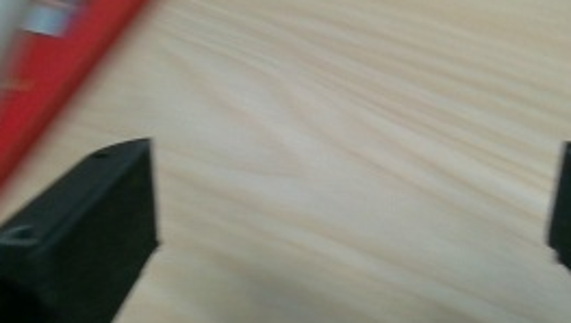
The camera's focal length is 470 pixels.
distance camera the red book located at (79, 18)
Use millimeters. 163 millimeters
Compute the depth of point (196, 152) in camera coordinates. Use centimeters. 14.7 centimeters
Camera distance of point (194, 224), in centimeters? 13.6 centimeters
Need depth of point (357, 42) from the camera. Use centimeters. 16.8 centimeters
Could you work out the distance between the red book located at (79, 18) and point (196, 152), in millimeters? 66 millimeters
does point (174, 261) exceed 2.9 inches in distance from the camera Yes
